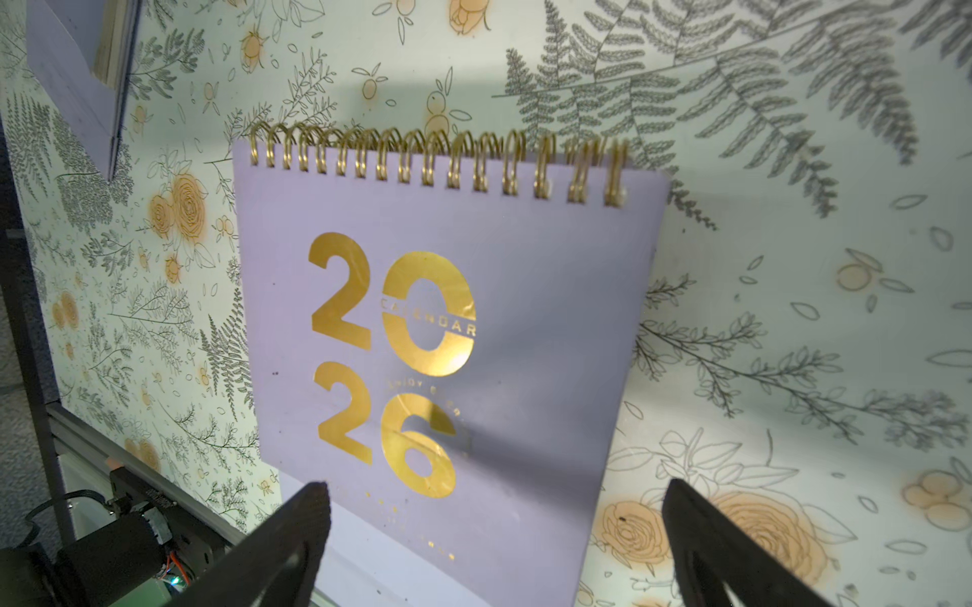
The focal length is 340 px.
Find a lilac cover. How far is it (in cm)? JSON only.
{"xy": [552, 260], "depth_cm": 9.0}
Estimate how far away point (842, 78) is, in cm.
9.6
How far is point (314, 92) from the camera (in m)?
0.18
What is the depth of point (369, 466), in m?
0.13
